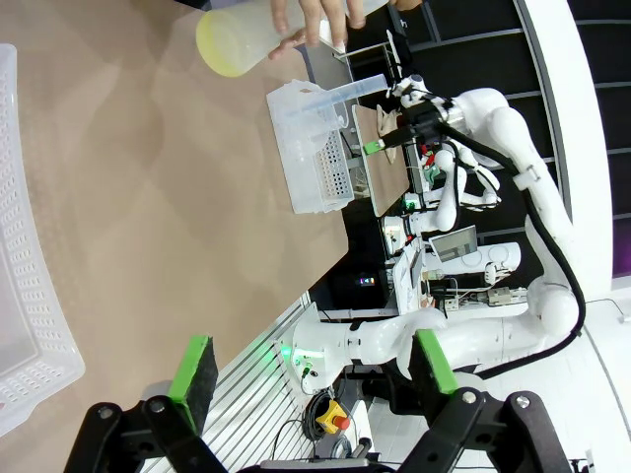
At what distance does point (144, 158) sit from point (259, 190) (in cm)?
26.5

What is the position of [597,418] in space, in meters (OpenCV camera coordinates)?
(2.514, 1.554, 2.138)

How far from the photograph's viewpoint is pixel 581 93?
3403 millimetres

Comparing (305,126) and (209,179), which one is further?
(305,126)

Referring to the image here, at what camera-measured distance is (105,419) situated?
9.6 centimetres

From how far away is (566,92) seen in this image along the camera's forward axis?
349.1cm

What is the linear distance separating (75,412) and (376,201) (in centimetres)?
169.8

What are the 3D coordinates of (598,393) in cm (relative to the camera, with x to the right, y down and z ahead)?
(273.4, 144.8, 240.1)

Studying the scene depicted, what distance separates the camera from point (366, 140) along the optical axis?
70.93 inches

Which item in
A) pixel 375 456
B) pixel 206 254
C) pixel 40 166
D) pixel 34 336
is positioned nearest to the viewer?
pixel 34 336

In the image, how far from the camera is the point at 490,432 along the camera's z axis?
0.10 m

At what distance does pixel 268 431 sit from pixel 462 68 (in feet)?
16.02

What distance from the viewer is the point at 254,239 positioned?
61.8 cm

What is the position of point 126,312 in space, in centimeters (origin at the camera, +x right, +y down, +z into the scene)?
(-21.5, 8.0, 36.5)

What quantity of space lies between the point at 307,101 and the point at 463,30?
15.072ft

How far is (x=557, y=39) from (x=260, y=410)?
5135 millimetres

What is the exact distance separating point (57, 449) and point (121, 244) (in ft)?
0.80

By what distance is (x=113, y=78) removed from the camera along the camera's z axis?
1.212 ft

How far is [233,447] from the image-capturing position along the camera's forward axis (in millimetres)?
661

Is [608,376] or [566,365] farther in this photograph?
[566,365]

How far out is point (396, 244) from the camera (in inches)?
77.92

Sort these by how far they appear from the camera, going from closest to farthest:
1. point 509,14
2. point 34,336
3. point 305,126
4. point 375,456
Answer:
point 34,336
point 305,126
point 375,456
point 509,14

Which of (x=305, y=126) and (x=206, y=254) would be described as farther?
(x=305, y=126)
